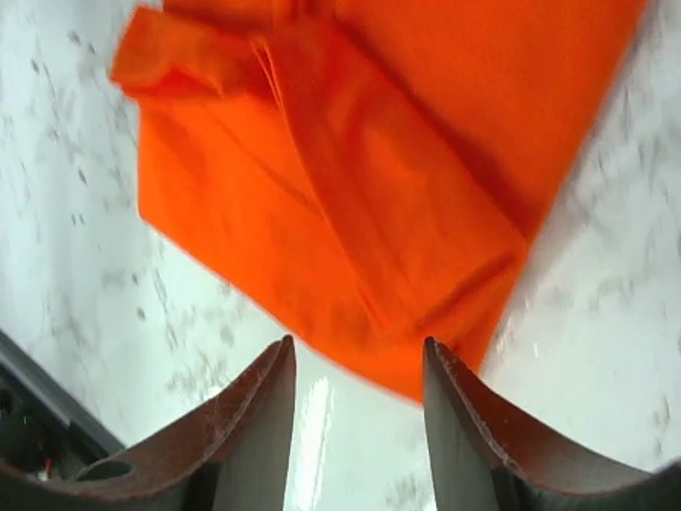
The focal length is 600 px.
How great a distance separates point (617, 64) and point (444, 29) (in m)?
0.062

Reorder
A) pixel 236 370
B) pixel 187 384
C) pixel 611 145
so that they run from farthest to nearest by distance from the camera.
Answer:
pixel 187 384 > pixel 236 370 > pixel 611 145

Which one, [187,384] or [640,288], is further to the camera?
[187,384]

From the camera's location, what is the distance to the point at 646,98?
0.182 m

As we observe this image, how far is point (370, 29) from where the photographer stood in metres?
0.228

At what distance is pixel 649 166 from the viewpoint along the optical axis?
7.28 inches

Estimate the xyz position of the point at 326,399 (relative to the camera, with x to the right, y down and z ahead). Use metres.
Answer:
(-0.007, 0.076, 0.313)

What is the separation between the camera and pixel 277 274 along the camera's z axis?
0.280 meters

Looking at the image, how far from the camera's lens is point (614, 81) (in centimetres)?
18.5

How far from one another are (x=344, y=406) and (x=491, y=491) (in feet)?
0.793

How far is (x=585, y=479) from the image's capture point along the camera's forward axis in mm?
66

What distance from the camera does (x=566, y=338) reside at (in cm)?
21.7

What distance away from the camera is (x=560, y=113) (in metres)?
0.191

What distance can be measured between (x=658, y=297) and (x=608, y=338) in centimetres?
2.4

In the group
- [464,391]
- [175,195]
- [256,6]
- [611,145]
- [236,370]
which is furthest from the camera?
[236,370]

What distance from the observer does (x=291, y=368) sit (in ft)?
0.461

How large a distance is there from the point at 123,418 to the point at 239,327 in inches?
7.68

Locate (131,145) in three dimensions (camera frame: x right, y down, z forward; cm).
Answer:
(-12.8, -6.8, 37.2)

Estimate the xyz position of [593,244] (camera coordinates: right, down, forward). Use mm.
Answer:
(88, -4, 203)

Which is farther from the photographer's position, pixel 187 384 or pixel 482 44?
pixel 187 384

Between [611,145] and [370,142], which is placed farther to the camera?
[370,142]

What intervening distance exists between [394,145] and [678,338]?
118mm

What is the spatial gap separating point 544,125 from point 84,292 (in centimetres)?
38.5
